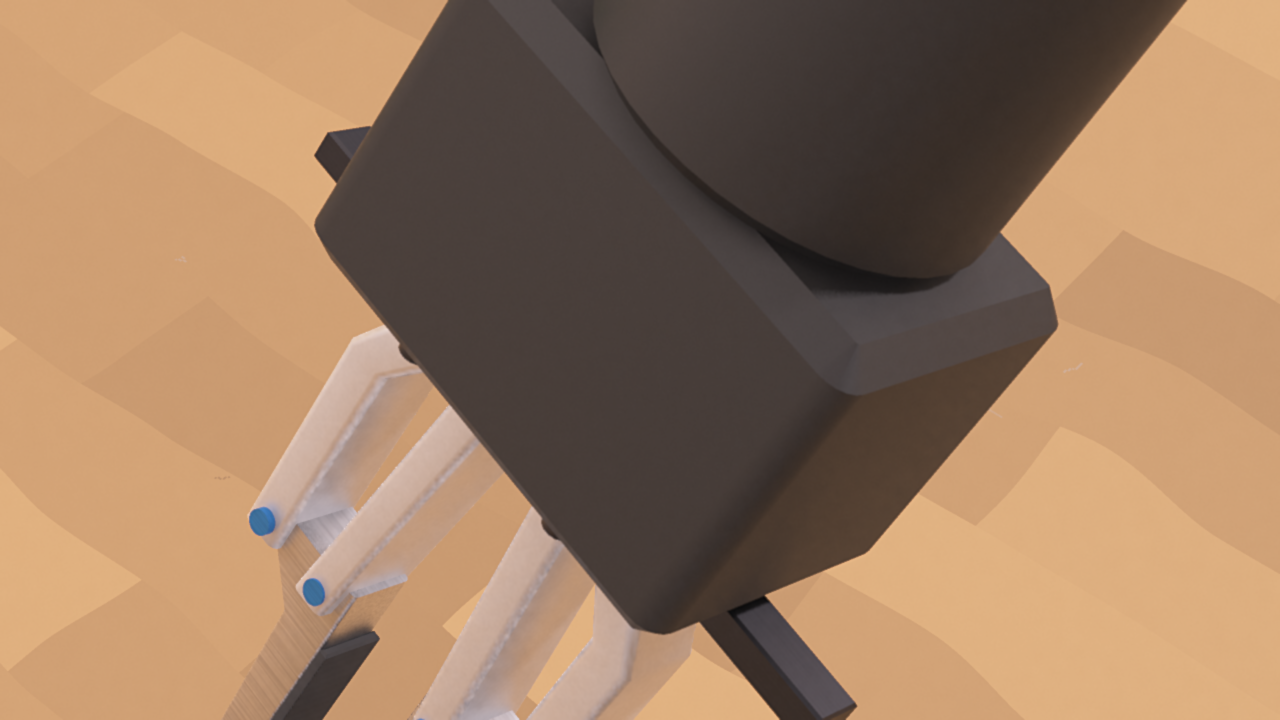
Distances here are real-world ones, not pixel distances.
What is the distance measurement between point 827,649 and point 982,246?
1.486 feet

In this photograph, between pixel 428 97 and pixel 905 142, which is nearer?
pixel 905 142

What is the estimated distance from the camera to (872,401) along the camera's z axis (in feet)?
1.128

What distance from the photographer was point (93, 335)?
2.880 feet

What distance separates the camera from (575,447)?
0.364 metres

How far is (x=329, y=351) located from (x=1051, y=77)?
566 millimetres

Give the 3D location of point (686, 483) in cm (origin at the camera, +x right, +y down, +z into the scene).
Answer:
(0.6, 1.6, 35.3)

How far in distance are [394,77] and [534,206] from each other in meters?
0.609

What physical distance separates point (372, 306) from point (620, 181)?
5.2 cm

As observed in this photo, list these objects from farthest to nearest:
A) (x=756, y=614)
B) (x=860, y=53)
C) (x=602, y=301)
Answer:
1. (x=756, y=614)
2. (x=602, y=301)
3. (x=860, y=53)

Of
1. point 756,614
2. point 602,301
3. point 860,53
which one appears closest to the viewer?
point 860,53

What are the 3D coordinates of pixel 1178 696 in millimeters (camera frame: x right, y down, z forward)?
(156, 98, 789)

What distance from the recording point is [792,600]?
2.660ft

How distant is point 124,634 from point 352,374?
15.96 inches

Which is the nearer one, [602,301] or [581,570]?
[602,301]

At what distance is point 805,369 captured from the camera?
338 mm

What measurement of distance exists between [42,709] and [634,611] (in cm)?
45.7

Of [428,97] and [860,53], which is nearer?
[860,53]

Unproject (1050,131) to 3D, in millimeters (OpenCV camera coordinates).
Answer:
(51, -29, 339)

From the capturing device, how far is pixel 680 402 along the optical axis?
35.1 cm

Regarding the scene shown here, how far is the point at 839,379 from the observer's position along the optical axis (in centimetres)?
33.7

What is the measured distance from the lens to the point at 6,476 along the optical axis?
0.838 meters

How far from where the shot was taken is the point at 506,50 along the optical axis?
0.359m
